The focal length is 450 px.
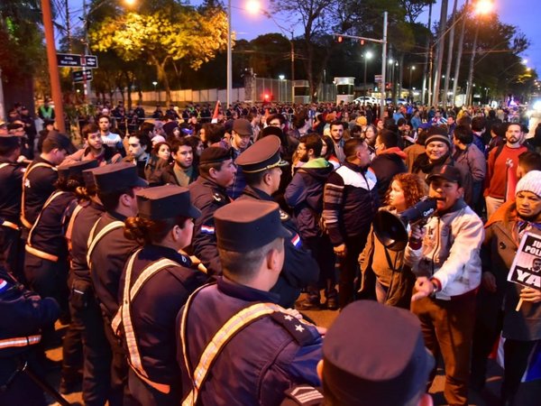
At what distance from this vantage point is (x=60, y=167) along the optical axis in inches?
158

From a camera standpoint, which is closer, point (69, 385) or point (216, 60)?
point (69, 385)

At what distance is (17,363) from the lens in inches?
109

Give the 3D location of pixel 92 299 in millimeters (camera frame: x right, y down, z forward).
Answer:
(-1370, 739, 3447)

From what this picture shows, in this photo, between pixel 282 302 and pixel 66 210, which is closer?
pixel 282 302

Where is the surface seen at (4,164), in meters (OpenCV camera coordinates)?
(-2.92, -0.42, 4.93)

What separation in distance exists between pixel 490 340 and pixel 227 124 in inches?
285

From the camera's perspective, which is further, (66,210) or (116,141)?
(116,141)

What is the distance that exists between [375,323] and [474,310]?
2.66 metres

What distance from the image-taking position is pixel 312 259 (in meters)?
2.85

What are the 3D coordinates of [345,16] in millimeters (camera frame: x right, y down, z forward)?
(6905, -17076, 41094)

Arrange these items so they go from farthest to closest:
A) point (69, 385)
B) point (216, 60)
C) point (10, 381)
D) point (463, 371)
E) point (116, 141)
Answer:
point (216, 60)
point (116, 141)
point (69, 385)
point (463, 371)
point (10, 381)

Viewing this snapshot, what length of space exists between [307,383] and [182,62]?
50.9 m

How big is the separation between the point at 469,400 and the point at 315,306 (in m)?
2.05

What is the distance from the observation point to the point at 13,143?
527 cm

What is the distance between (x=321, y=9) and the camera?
4012cm

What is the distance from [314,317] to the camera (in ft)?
17.1

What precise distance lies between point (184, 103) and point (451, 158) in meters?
50.8

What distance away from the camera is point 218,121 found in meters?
12.6

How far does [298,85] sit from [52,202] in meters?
46.6

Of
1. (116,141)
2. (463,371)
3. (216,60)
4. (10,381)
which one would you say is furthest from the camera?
(216,60)

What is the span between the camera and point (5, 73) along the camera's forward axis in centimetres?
1761

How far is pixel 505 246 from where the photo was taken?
3.26 m
